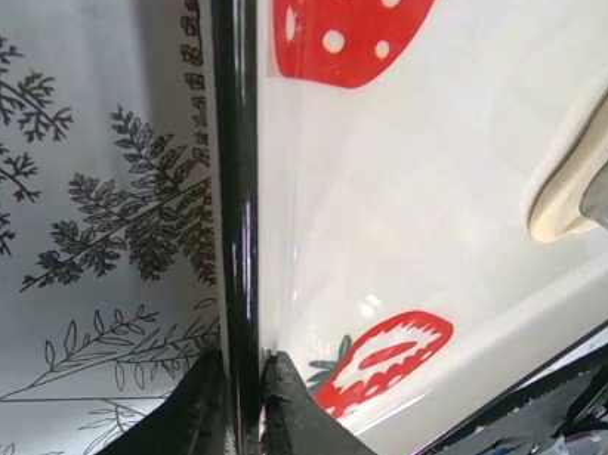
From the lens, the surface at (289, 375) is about 12 centimetres away.
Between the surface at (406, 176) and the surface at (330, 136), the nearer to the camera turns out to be the surface at (330, 136).
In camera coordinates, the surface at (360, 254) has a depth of 15 centimetres.
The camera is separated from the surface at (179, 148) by 10 centimetres.
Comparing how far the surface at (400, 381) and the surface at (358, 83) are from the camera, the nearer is the surface at (358, 83).
